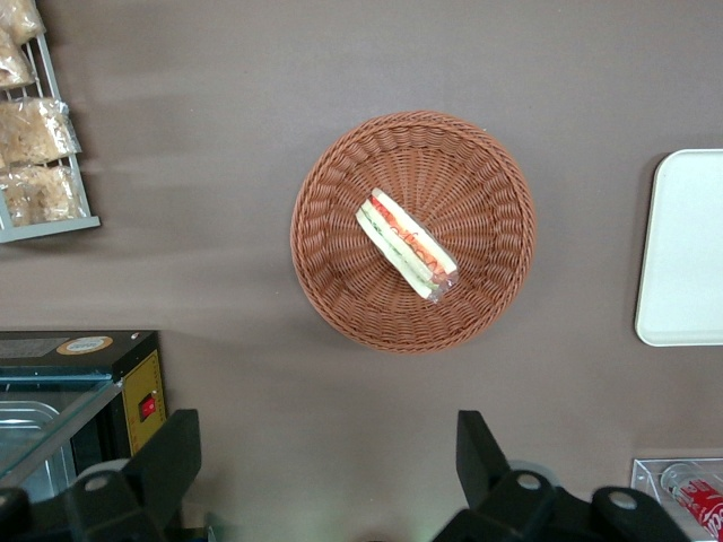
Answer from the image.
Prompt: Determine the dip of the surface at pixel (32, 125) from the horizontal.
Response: Approx. 2°

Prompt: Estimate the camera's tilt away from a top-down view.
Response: Approx. 13°

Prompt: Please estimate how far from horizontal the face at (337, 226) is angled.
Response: Approx. 4°

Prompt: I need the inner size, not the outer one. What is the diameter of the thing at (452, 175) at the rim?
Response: Approx. 10.8 in

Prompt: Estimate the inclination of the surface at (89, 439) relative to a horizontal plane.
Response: Approx. 9°

